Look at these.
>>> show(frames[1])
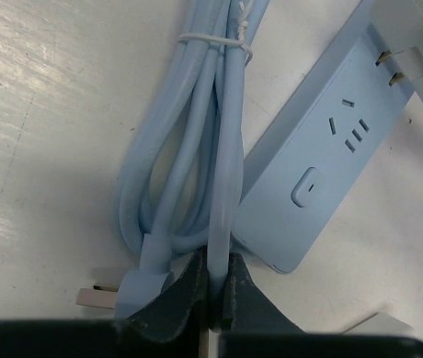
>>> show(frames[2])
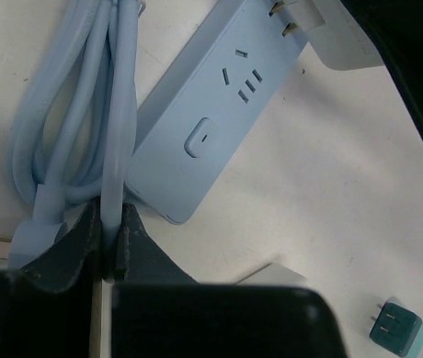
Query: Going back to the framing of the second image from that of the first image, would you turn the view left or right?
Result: Right
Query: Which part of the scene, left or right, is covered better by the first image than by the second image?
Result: Left
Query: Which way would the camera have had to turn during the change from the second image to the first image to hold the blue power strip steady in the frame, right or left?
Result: Right
